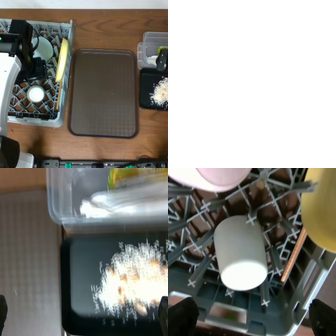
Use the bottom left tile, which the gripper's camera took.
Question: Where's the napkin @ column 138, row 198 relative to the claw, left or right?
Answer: right

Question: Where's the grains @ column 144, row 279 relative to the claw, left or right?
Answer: right

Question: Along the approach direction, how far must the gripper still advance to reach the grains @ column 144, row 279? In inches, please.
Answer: 6.8 in

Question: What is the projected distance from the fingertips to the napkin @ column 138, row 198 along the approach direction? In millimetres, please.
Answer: 218 mm

